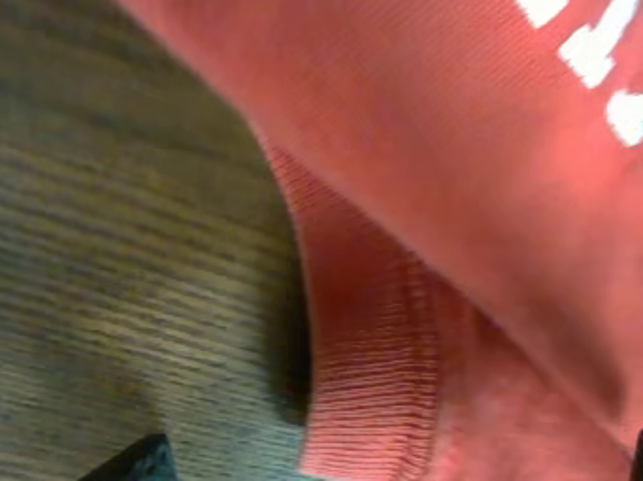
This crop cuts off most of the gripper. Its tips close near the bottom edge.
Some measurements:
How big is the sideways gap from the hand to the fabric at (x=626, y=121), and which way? 41 mm to the right
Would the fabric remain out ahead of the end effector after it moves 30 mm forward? yes
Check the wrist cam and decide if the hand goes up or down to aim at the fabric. up
